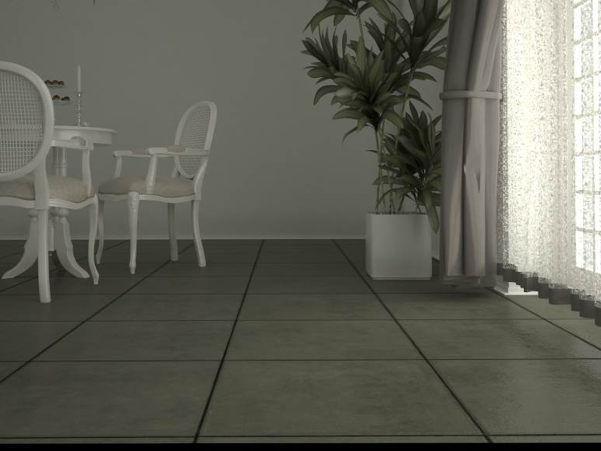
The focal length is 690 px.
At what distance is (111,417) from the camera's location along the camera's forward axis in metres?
1.63

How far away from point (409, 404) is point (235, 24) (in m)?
5.04

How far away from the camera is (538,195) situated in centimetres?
273

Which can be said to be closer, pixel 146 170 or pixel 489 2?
pixel 489 2

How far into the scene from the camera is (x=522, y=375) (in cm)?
197

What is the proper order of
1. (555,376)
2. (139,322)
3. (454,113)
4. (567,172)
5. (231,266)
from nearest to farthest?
(555,376)
(567,172)
(139,322)
(454,113)
(231,266)

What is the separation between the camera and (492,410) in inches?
66.1

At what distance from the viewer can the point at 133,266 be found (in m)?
3.97

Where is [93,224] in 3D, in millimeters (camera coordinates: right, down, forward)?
(-1066, -5, 3551)

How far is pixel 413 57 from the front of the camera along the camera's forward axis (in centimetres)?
354

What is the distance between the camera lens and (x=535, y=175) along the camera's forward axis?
2.73 m

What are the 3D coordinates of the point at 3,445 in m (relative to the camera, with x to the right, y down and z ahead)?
(-0.73, 0.53, 1.73)

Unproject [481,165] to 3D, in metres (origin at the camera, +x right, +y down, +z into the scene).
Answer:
(0.81, -0.27, 3.09)

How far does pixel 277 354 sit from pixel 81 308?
3.72ft

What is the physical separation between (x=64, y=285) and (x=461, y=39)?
7.56 ft

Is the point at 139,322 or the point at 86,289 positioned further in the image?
the point at 86,289

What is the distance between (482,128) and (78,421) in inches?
85.6

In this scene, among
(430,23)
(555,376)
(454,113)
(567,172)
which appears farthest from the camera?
(430,23)

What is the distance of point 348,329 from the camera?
2.54 meters

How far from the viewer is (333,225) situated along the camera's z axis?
6.29m

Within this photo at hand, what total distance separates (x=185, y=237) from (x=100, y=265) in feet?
6.17

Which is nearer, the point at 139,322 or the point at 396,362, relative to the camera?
the point at 396,362

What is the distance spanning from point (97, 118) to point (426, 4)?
12.3ft
